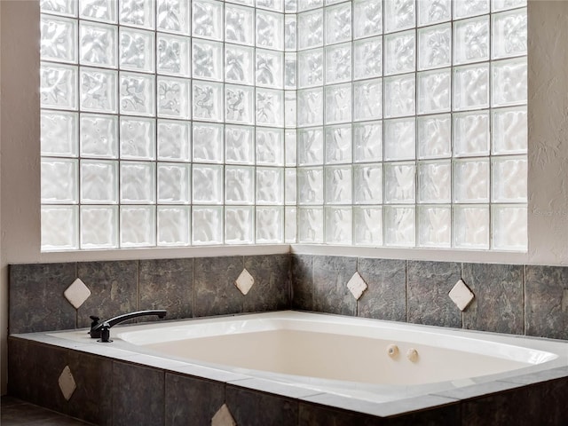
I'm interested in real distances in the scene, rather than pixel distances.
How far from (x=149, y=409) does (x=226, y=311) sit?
4.51ft

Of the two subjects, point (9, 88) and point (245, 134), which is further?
point (245, 134)

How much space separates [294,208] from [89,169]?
44.8 inches

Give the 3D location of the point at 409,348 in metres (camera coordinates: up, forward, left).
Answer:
(-0.55, 3.44, -0.51)

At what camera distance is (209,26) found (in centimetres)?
407

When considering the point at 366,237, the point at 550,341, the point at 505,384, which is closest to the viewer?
the point at 505,384

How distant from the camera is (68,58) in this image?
141 inches

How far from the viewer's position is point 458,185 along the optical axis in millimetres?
3559

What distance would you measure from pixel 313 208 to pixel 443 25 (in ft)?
3.67

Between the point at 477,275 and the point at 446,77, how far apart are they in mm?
860

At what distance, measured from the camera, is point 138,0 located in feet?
12.5

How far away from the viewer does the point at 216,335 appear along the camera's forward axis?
145 inches

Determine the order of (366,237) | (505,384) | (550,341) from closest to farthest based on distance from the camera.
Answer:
(505,384) < (550,341) < (366,237)

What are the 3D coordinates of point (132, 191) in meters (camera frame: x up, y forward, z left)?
(0.10, 3.76, 0.67)

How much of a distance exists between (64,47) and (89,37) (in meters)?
0.13

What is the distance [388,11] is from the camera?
387cm

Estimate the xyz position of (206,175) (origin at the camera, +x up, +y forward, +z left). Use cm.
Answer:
(18, 402, 37)

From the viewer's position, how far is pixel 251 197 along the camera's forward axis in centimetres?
419

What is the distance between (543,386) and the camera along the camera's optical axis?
2.45 m

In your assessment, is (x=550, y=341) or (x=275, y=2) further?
(x=275, y=2)

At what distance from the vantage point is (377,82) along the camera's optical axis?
12.8 feet

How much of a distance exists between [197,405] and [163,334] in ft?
3.65

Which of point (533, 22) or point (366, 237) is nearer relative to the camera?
point (533, 22)
